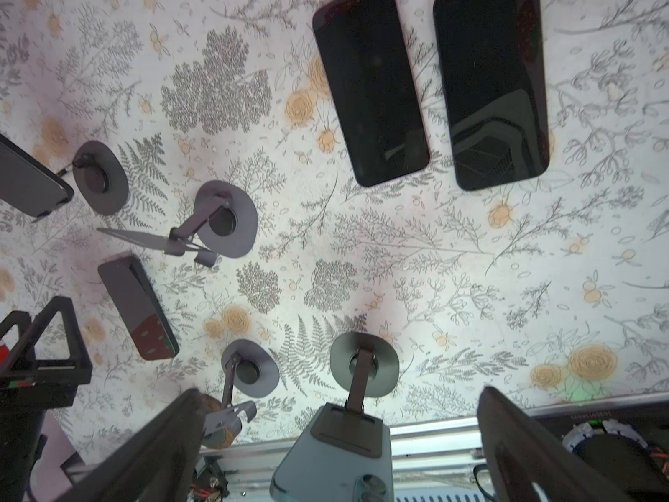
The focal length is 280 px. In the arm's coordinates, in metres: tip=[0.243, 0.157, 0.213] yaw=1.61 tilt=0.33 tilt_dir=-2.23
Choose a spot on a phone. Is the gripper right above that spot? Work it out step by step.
Phone: pixel (355, 26)
Going straight down, the gripper lands at: (393, 247)
Error right in the image ≈ -0.039 m
Error up in the image ≈ 0.180 m
Image right, in the arm's axes = (cos(yaw), sin(yaw)) = (cos(1.61), sin(1.61)) = (-0.039, 0.999)
Image up, in the arm's axes = (-sin(yaw), cos(yaw)) = (-0.999, -0.039)
Move = error right × image right + error up × image up = -0.039 × (-0.039, 0.999) + 0.180 × (-0.999, -0.039) = (-0.178, -0.046) m
New position = tip + move = (0.243, 0.157) + (-0.178, -0.046) = (0.065, 0.111) m
Distance to move = √((-0.178)² + (-0.046)²) = 0.184 m
Lined up (within 0.02 m)? 0.184 ≥ 0.02, so no
